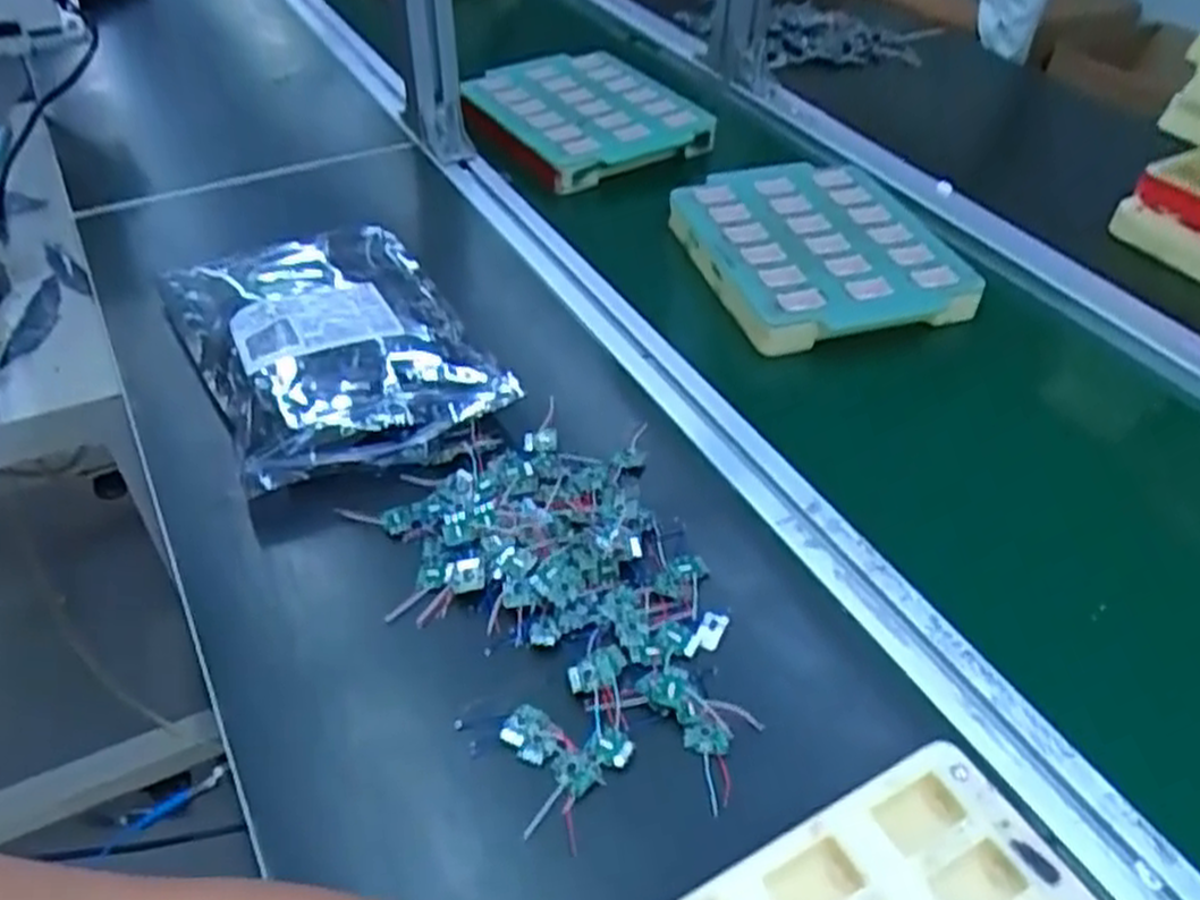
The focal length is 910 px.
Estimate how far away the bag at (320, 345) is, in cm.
60.0
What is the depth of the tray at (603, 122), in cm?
87.4
